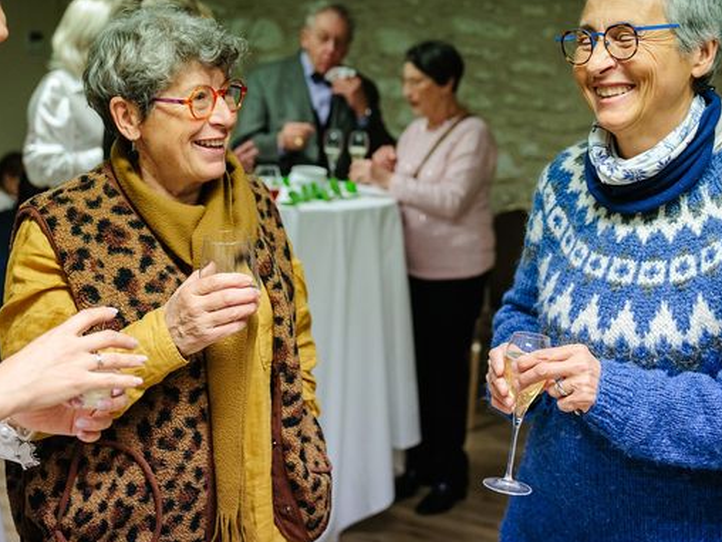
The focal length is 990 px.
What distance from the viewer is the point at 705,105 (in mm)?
1623

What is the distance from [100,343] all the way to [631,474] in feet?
2.90

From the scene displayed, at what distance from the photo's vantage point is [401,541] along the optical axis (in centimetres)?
391

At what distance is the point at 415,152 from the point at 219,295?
9.14 ft

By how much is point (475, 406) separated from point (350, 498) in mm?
1887

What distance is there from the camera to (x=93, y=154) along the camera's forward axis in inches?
156

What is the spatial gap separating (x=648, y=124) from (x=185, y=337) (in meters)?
0.84

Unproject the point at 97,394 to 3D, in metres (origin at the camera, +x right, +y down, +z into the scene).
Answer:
(-0.35, 0.16, 1.33)

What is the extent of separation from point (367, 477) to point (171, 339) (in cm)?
228

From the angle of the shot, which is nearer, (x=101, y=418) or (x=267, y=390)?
(x=101, y=418)

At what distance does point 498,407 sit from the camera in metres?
1.68

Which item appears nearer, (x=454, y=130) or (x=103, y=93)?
(x=103, y=93)

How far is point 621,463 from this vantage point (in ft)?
5.37

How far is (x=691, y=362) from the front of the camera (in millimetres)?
1559

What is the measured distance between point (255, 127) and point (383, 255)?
1159 millimetres

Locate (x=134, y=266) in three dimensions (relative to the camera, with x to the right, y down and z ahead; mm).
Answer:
(-398, -8, 1748)

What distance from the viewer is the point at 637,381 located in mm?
1526

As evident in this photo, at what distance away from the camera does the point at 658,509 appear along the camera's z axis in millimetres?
1619

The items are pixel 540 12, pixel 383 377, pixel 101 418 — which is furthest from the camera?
pixel 540 12

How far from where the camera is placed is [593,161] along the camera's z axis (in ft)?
5.56

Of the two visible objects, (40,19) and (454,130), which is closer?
(454,130)

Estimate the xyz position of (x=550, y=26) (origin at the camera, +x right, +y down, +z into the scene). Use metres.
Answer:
(1.14, -1.47, 5.91)

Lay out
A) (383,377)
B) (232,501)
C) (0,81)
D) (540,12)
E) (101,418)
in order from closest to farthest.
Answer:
(101,418) < (232,501) < (383,377) < (540,12) < (0,81)
